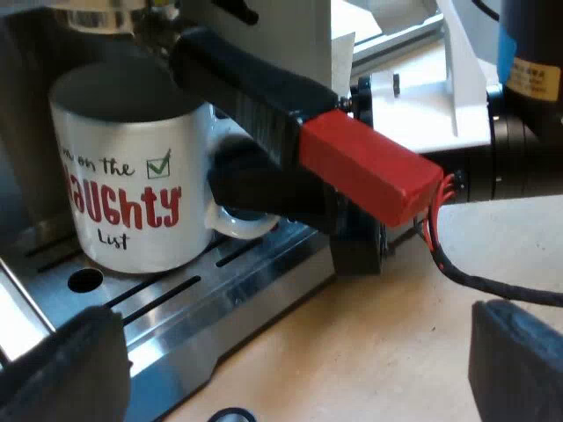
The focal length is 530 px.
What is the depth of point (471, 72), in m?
0.25
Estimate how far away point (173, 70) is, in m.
0.22
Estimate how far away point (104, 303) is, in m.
0.29
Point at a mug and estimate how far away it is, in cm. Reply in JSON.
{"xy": [133, 176], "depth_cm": 26.5}
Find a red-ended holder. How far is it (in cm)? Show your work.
Pixel: (352, 158)
Opposite edges: (300, 132), (428, 204)
Size in pixels = sqrt((428 - 300)**2 + (204 - 132)**2) = 147 px
Physical size ~ 4.9 cm
Depth = focal length * physical size / size in pixels = 530 * 4.9 / 147 = 17.7 cm
